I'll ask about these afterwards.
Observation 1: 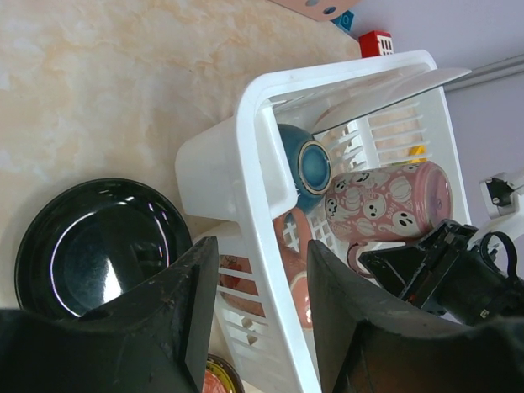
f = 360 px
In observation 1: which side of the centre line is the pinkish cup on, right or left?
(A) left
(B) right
(B) right

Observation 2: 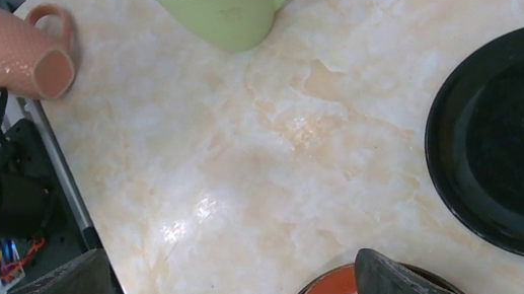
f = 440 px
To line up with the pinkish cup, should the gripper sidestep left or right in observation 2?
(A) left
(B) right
(A) left

